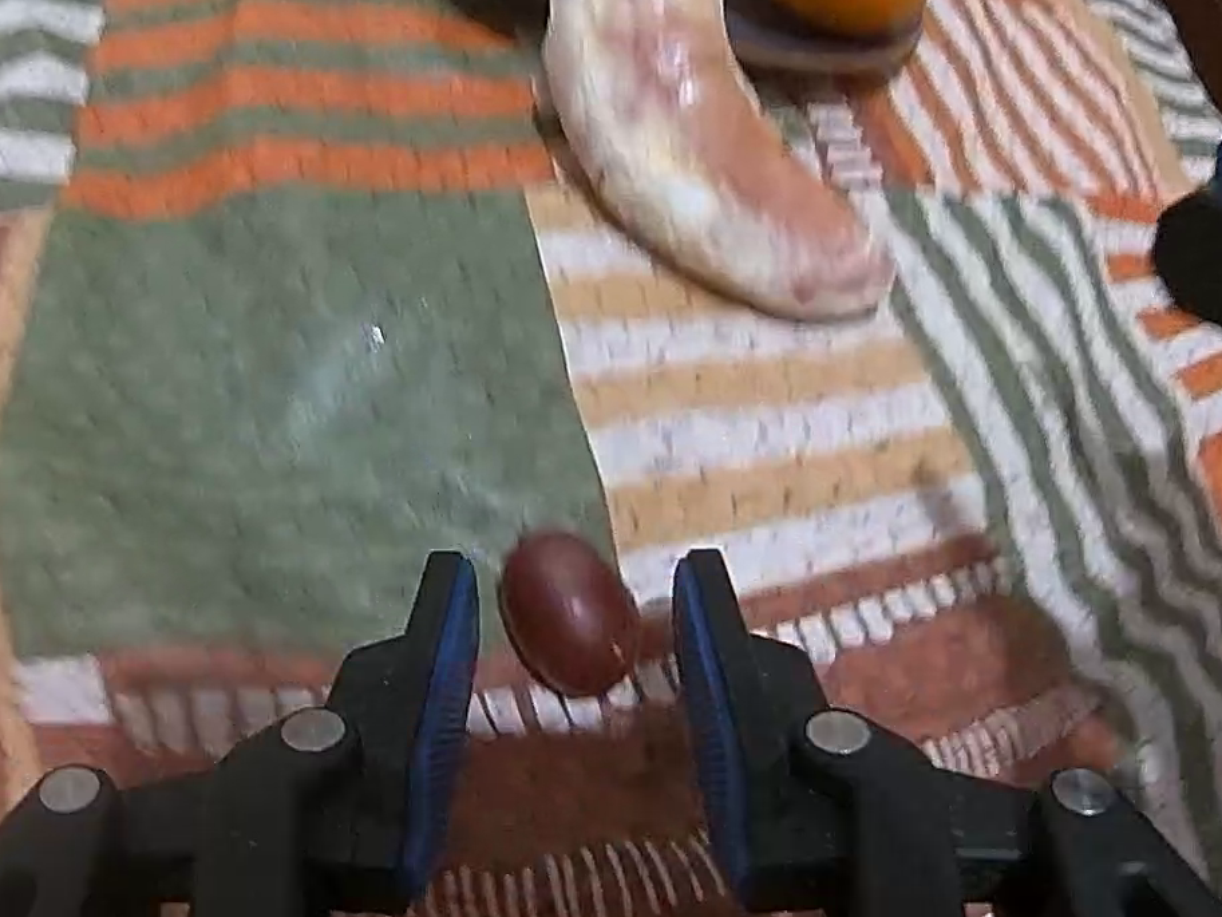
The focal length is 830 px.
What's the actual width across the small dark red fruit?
0.8 inches.
